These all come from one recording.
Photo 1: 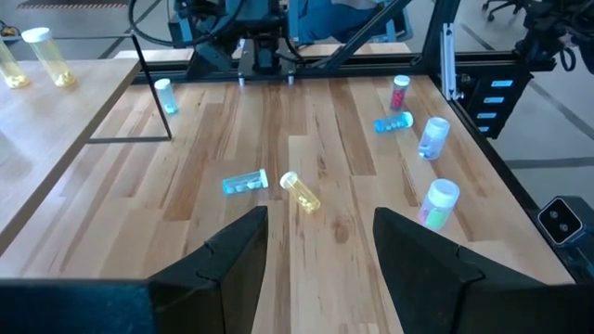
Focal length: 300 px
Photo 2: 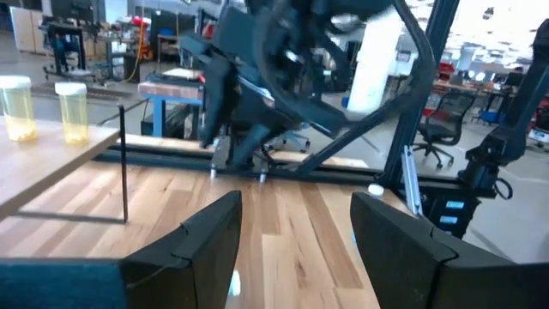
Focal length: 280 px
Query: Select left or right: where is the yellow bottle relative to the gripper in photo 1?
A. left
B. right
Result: A
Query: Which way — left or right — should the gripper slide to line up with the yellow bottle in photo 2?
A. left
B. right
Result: A
